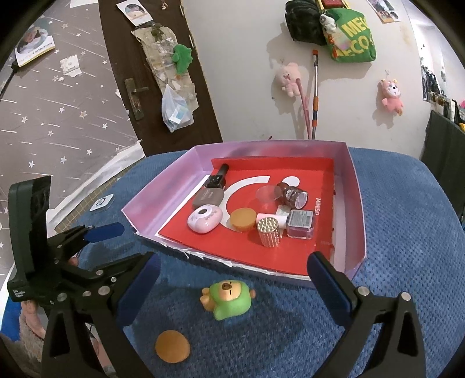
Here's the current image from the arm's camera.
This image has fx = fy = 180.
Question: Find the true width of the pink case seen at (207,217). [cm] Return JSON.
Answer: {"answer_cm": 5.2}

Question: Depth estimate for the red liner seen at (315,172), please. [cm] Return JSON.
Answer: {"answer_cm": 29.7}

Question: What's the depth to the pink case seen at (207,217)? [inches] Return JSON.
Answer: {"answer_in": 9.9}

